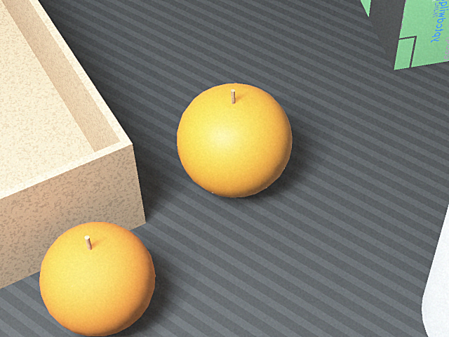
Operator: Guess how far point (343, 15) is from the lens.
[1] 0.657 m [2] 1.161 m
Robot: 1
Operator: depth from camera for point (97, 41)
[1] 0.312 m [2] 0.646 m [3] 1.340 m [4] 0.150 m
Robot: 2
Operator: Work out how far point (264, 147) is from the camera's viewpoint.
[1] 0.500 m [2] 0.957 m
Robot: 1
